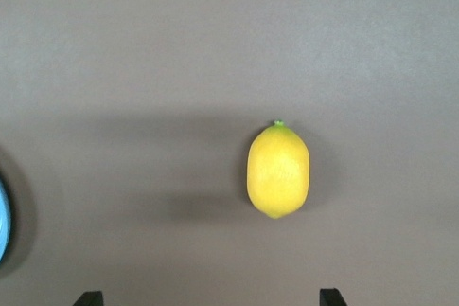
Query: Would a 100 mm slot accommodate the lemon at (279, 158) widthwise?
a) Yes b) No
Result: a)
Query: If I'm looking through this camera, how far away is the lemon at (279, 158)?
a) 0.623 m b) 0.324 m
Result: b)
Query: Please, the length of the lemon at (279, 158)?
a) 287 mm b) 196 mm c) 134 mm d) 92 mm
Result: d)
